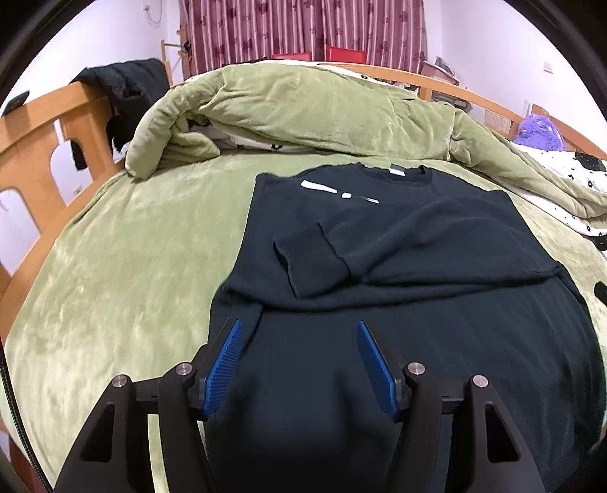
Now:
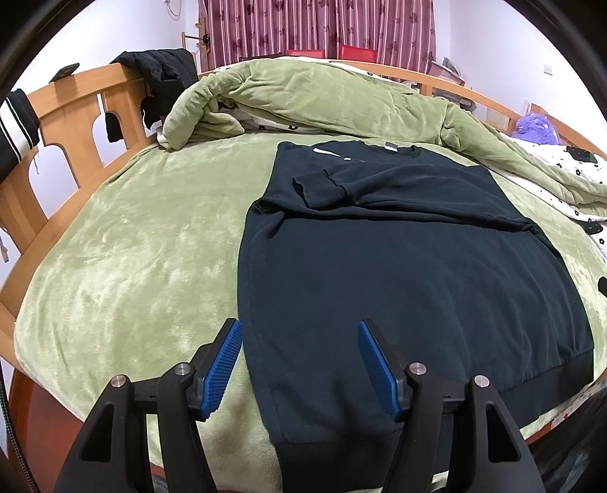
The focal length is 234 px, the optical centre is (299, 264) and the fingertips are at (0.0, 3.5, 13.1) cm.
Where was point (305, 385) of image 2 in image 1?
out of view
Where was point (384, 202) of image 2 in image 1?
[402, 277]
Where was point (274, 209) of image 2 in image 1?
[248, 300]
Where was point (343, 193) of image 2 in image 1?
[346, 273]
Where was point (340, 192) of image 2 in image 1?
[342, 270]
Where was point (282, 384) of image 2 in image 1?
out of view
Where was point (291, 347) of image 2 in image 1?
out of view
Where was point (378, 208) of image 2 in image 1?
[393, 286]
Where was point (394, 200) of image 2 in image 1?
[416, 273]
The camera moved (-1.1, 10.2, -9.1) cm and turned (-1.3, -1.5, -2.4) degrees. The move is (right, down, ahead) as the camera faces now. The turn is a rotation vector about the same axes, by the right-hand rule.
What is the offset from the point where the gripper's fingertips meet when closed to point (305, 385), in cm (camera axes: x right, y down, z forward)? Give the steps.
Match in image 1: out of view, so can't triangulate
Depth by eye ≈ 15.6 cm
Right of the camera ≈ 0.4 cm
Down from the camera ≈ 9.0 cm
From the fingertips = (right, down, depth) − fingertips = (0.4, 9.0, 15.6) − (0.0, 3.5, 13.1) = (0.4, 5.5, 2.5) cm
Is that point where the fingertips would close? no
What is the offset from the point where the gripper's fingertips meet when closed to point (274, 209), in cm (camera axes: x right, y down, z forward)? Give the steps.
Match in image 1: (248, 300)
Lens distortion: small
Corrected for the turn = (248, 300) rotated by (1.3, 1.5, 2.4) degrees = (253, 292)
Parallax in y = 292 − 209 = 83 px
Pixels from centre = 292 − 264 = 28 px
Depth = (focal length × move down − pixels from centre × move ahead) ÷ parallax = (234 × 10.2 − 28 × (-9.1)) ÷ 83 = (2386.8 − (-254.8)) ÷ 83 = 2641.6 ÷ 83 = 31.8 cm
Right of the camera ≈ -3.5 cm
Down from the camera ≈ -7.6 cm
From the fingertips = (right, down, depth) − fingertips = (-3.5, -7.6, 31.8) − (0.0, 3.5, 13.1) = (-3.5, -11.1, 18.7) cm
Is that point where the fingertips would close? no
